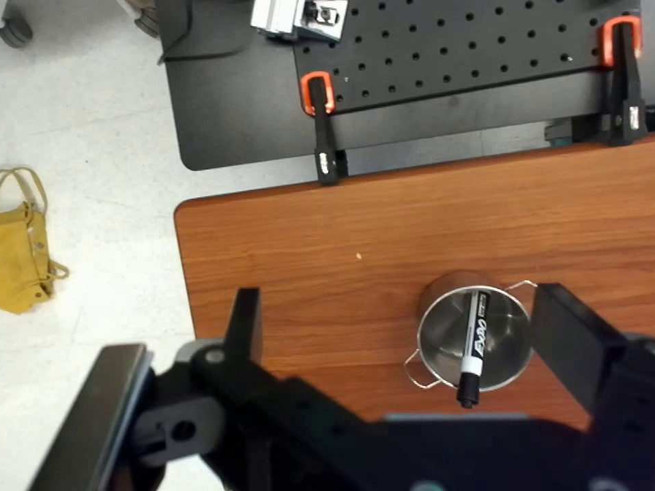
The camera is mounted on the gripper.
Between the marker seen at (475, 334) and the floor seen at (107, 273), the object deeper in the scene is the floor.
From where the picture was taken, pixel (495, 209) is about 0.49 m away.
From where the picture was taken, the pot seen at (506, 348) is about 0.47 m away.
The depth at pixel (152, 337) is 1.46 m.
Pixel (592, 329) lies at roughly 0.13 m from the camera.
A straight line from the marker seen at (475, 334) to pixel (153, 291) would be 1.16 m long.
Relative to the camera, pixel (93, 173) sits at a depth of 1.40 m.
Pixel (153, 291) sits 1.43 m from the camera.
